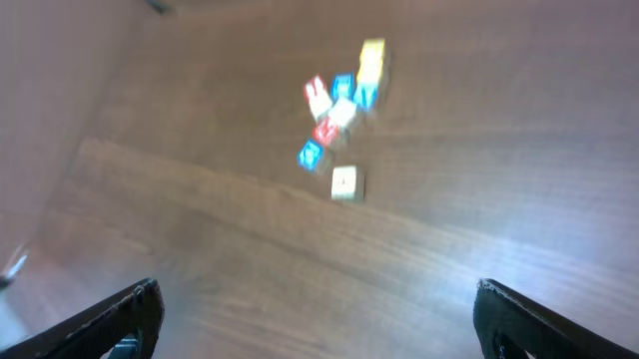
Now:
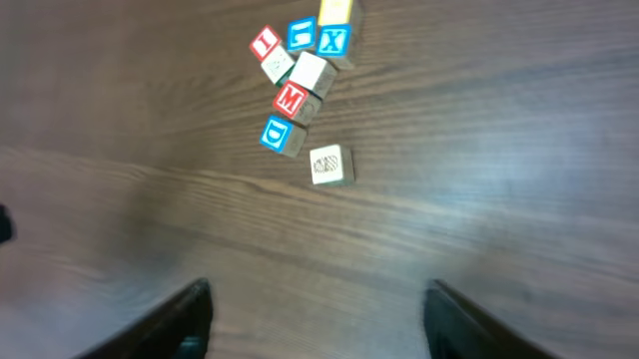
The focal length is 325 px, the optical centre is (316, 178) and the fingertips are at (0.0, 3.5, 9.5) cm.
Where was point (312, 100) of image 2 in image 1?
[341, 133]
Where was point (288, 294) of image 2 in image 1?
[296, 280]
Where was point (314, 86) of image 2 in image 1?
[345, 123]
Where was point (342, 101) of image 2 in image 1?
[365, 137]
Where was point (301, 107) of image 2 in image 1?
[332, 137]
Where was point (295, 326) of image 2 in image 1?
[296, 307]
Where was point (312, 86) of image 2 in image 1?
[343, 123]
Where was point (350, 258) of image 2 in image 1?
[350, 257]
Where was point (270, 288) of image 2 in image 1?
[282, 274]
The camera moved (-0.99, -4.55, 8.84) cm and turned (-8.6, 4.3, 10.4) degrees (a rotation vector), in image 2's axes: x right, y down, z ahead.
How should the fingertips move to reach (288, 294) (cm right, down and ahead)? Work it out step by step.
Same point in image 1: (296, 280)
Lens distortion: small
Without the rotation = (296, 280) rotated by (8.6, -4.3, -10.4) degrees = (287, 233)
Parallax in y = 233 - 294 = -61 px
Pixels from centre = 233 - 178 = 55 px
Depth = (focal length × move down - pixels from centre × move ahead) / parallax = (325 × (-4.55) - 55 × 8.84) / (-61) = (-1478.75 - 486.2) / (-61) = -1964.95 / (-61) = 32.2 cm
Right of the camera = (x - centre x) × depth / focal length = (288 - 316) × 32.2 / 325 = -2.8 cm
Down from the camera = (y - centre y) × depth / focal length = (294 - 178) × 32.2 / 325 = 11.5 cm
Offset = (right, down, depth) - fingertips = (-2.8, 11.5, 32.2) - (0.0, 3.5, 9.5) = (-2.8, 8.0, 22.7) cm
Between the fingers? no
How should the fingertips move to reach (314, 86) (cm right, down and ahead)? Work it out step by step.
Same point in image 1: (345, 123)
Lens distortion: small
Without the rotation = (345, 123) rotated by (8.6, -4.3, -10.4) degrees = (306, 69)
Parallax in y = 69 - 86 = -17 px
Pixels from centre = 69 - 178 = -109 px
Depth = (focal length × move down - pixels from centre × move ahead) / parallax = (325 × (-4.55) - (-109) × 8.84) / (-17) = (-1478.75 - (-963.56)) / (-17) = -515.19 / (-17) = 30.3 cm
Right of the camera = (x - centre x) × depth / focal length = (314 - 316) × 30.3 / 325 = -0.2 cm
Down from the camera = (y - centre y) × depth / focal length = (86 - 178) × 30.3 / 325 = -8.6 cm
Offset = (right, down, depth) - fingertips = (-0.2, -8.6, 30.3) - (0.0, 3.5, 9.5) = (-0.2, -12.1, 20.8) cm
Between the fingers? no
